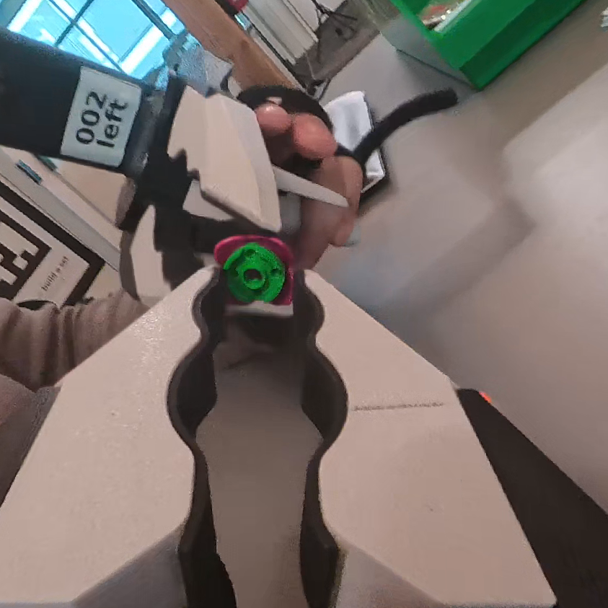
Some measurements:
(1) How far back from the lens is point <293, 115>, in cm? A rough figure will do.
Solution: Approx. 24 cm.
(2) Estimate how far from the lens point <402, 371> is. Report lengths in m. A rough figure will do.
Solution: Approx. 0.10 m.
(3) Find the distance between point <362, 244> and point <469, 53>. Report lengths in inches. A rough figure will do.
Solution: Approx. 5 in.
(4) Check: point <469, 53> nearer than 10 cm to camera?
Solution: No.
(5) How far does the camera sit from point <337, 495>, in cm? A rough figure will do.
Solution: Approx. 8 cm.
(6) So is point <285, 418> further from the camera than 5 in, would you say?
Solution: Yes.
